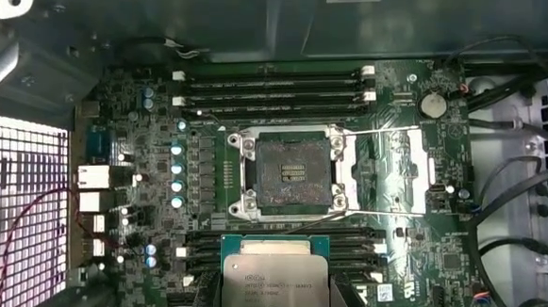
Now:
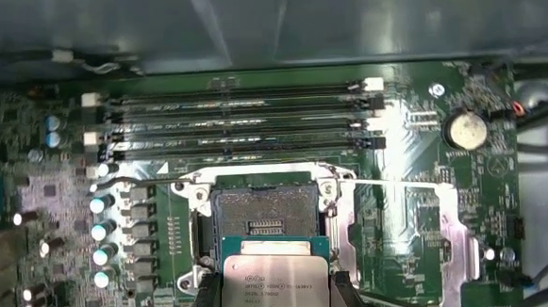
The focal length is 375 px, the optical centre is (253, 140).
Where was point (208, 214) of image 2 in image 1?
[253, 159]
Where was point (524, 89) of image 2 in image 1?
[475, 82]
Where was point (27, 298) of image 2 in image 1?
[124, 213]
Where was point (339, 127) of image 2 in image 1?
[344, 102]
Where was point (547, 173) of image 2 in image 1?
[493, 140]
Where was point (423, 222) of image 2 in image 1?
[403, 169]
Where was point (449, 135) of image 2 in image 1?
[420, 108]
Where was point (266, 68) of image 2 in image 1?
[295, 60]
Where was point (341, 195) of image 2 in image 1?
[346, 146]
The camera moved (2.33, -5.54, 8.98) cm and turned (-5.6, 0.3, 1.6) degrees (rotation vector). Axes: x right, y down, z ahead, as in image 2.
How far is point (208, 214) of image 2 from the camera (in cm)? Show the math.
Same point in image 1: (253, 159)
Lens distortion: small
Without the rotation = (253, 159) rotated by (5.6, -0.3, -1.6) degrees = (251, 122)
Disparity in y = 122 - 214 = -92 px
Pixels from centre = 122 - 140 = -18 px
Depth = (focal length * move down - pixels from centre * move ahead) / disparity = (375 * (-5.54) - (-18) * 8.98) / (-92) = (-2077.5 - (-161.64)) / (-92) = -1915.86 / (-92) = 20.8 cm
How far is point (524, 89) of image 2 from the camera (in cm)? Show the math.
Same point in image 1: (475, 82)
Lens distortion: small
Without the rotation = (475, 82) rotated by (5.6, -0.3, -1.6) degrees = (475, 38)
Disparity in y = 38 - 89 = -51 px
Pixels from centre = 38 - 140 = -102 px
Depth = (focal length * move down - pixels from centre * move ahead) / disparity = (375 * (-5.54) - (-102) * 8.98) / (-51) = (-2077.5 - (-915.96)) / (-51) = -1161.54 / (-51) = 22.8 cm
